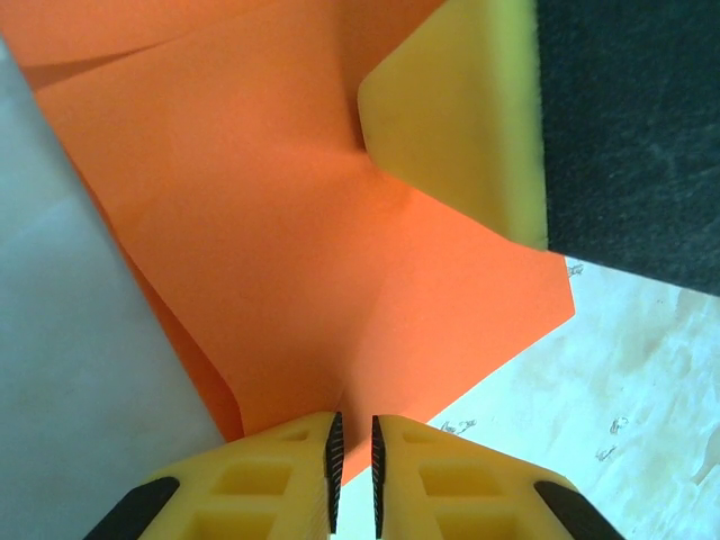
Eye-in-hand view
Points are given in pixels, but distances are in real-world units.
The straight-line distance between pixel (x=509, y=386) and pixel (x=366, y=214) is 68 millimetres.
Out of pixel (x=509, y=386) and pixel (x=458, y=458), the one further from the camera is pixel (x=509, y=386).
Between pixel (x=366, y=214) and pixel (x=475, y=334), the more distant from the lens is pixel (x=475, y=334).
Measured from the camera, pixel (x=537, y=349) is 125 millimetres away.
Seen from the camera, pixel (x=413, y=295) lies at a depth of 99 millimetres.
